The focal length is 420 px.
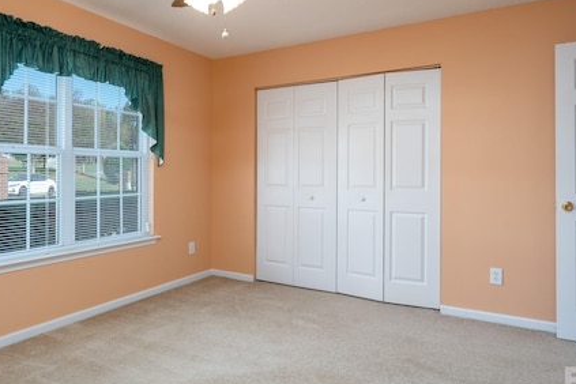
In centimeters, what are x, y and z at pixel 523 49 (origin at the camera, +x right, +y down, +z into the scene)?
(181, -110, 322)

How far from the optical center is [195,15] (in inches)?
130

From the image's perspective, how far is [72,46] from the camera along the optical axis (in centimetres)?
304

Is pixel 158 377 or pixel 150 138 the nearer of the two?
pixel 158 377

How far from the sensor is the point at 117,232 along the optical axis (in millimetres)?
3681

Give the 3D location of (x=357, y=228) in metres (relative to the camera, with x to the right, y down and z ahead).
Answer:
(0.65, 0.33, 4.04)

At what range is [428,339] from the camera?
3087mm

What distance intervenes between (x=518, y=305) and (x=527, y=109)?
1497mm

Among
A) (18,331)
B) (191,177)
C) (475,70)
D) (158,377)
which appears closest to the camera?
(158,377)

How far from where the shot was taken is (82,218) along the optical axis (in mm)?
3341

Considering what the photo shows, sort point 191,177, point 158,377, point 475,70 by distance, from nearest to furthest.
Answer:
point 158,377 < point 475,70 < point 191,177

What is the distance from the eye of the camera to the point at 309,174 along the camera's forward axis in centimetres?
426

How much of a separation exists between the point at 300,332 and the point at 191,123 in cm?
243

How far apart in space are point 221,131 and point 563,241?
10.8 ft

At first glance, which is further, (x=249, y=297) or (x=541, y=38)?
(x=249, y=297)

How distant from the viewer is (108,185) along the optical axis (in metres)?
3.55

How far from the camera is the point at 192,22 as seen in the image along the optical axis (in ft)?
11.3

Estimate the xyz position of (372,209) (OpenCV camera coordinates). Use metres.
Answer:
(0.77, 0.14, 3.94)

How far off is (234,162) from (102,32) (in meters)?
1.89

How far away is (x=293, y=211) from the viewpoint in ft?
14.4

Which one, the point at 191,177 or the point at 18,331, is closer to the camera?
the point at 18,331

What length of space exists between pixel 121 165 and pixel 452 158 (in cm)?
286

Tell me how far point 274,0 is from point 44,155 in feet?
6.81
